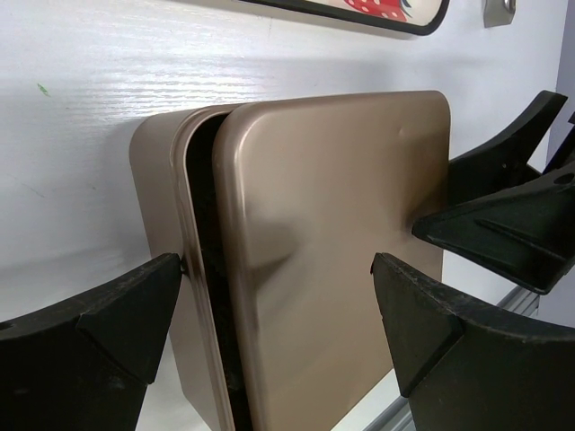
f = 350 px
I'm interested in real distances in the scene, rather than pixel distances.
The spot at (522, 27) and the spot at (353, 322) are 47.2cm apart.
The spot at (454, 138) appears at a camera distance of 38.1cm.
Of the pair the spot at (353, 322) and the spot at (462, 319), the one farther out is the spot at (353, 322).
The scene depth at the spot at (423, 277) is 11.1cm.
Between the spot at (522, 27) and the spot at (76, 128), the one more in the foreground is the spot at (76, 128).
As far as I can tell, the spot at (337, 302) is 18.2cm from the camera.
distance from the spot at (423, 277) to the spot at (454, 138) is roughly 32.1cm
